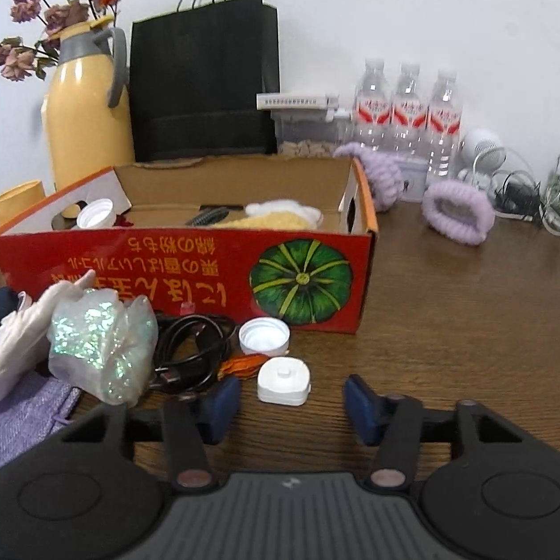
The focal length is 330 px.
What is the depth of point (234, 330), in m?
0.20
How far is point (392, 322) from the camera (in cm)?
21.9
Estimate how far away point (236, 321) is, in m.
0.21
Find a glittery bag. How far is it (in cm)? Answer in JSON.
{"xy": [100, 343], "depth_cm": 13.8}
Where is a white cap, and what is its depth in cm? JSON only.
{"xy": [97, 214], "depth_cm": 27.1}
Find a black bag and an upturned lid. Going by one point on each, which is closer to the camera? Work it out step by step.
Black bag: at (203, 76), depth ≈ 41.4 cm
Upturned lid: at (264, 335), depth ≈ 19.4 cm
Comparison: 19.4 < 41.4
Answer: upturned lid
